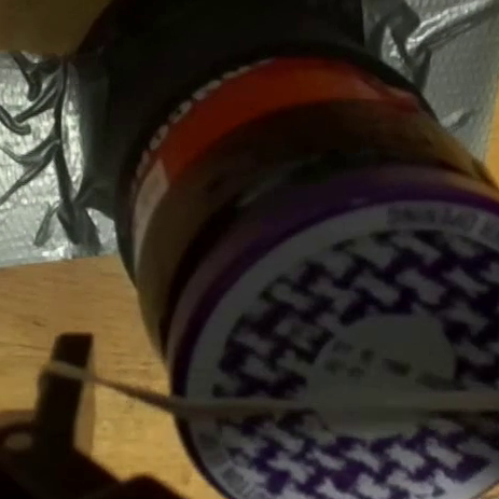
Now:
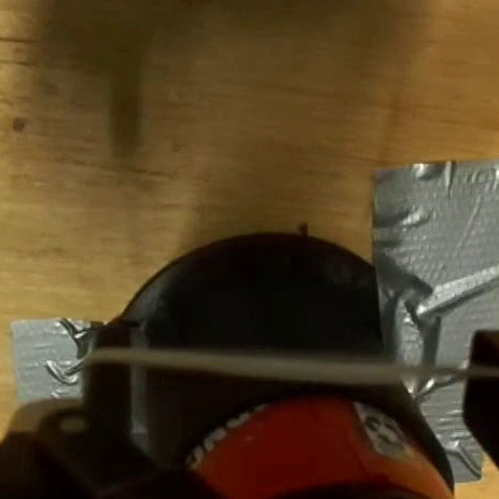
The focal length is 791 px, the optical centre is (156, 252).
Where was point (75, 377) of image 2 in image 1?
[30, 126]
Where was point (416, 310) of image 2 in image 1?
[404, 44]
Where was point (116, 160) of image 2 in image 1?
out of view
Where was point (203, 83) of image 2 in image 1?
out of view
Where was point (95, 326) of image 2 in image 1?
[48, 58]
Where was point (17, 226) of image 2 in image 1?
out of view
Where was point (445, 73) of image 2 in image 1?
out of view
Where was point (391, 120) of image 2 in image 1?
out of view
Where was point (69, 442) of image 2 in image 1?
on the gripper
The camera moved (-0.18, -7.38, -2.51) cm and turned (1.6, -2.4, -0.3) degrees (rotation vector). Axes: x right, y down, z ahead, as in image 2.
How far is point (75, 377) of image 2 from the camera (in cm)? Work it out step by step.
Same point in image 1: (30, 126)
Lens distortion: small
Corrected for the turn = (30, 126) rotated by (-1.6, 2.4, 0.3) degrees = (65, 149)
Disparity in y = 149 - 377 = -228 px
Pixels from centre = 149 - 252 = -103 px
Depth = (focal length * move down - pixels from centre * move ahead) / disparity = (791 * (-7.38) - (-103) * (-2.51)) / (-228) = (-5837.58 - 258.53) / (-228) = -6096.11 / (-228) = 26.7 cm
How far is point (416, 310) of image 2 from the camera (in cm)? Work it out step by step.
Same point in image 1: (404, 44)
Lens distortion: small
Corrected for the turn = (404, 44) rotated by (-1.6, 2.4, 0.3) degrees = (440, 66)
Disparity in y = 66 - 310 = -244 px
Pixels from centre = 66 - 252 = -186 px
Depth = (focal length * move down - pixels from centre * move ahead) / disparity = (791 * (-7.38) - (-186) * (-2.51)) / (-244) = (-5837.58 - 466.86) / (-244) = -6304.44 / (-244) = 25.8 cm
